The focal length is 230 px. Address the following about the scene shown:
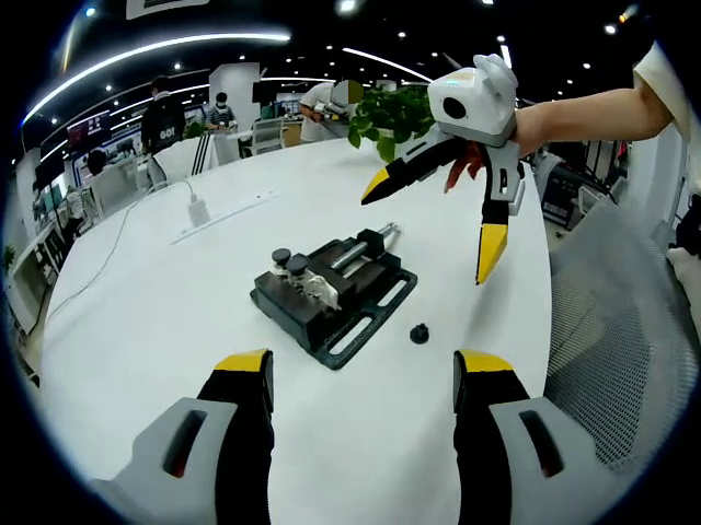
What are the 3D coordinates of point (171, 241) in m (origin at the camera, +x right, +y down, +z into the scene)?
(-0.366, -0.029, 0.345)

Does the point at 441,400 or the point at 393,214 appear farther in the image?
the point at 393,214

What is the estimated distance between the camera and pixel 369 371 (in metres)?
0.178

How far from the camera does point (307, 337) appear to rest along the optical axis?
176 millimetres

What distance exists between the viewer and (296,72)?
14.449 feet

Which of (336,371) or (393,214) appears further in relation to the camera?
(393,214)

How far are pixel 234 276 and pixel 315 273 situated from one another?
13.7 cm

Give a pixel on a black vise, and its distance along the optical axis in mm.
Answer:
[334,294], 192 mm

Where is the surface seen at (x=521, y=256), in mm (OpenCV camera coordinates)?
(273, 1, 320)

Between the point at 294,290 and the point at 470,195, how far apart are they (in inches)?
20.67

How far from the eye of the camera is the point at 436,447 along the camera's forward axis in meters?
0.119

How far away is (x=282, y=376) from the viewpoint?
0.169 meters

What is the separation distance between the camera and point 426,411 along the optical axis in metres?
0.145

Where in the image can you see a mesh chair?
(625, 329)

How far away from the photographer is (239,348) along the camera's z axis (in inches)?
7.38

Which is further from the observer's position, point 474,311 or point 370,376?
point 474,311

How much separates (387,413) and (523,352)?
152 millimetres

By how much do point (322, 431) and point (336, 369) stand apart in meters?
0.057

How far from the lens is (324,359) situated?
181 millimetres
